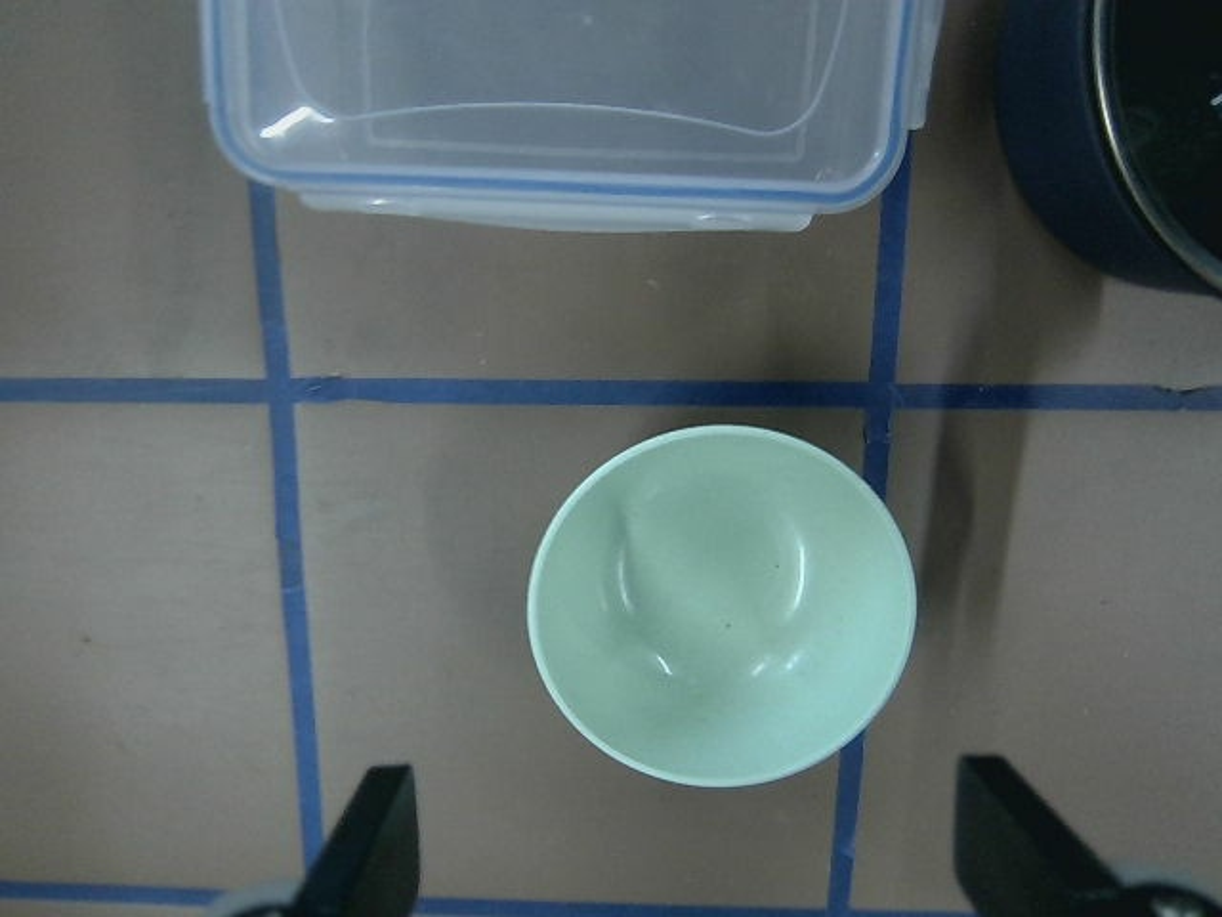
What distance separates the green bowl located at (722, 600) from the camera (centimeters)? 36.1 cm
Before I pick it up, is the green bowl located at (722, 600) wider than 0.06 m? yes
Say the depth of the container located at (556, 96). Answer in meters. 0.321 m
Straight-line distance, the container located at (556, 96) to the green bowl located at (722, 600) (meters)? 0.204 m
